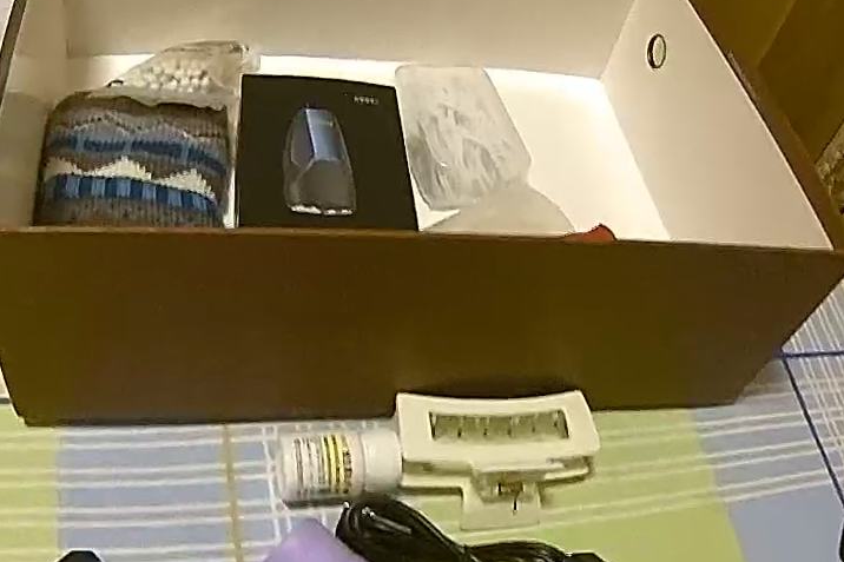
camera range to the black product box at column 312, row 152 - 0.397 metres
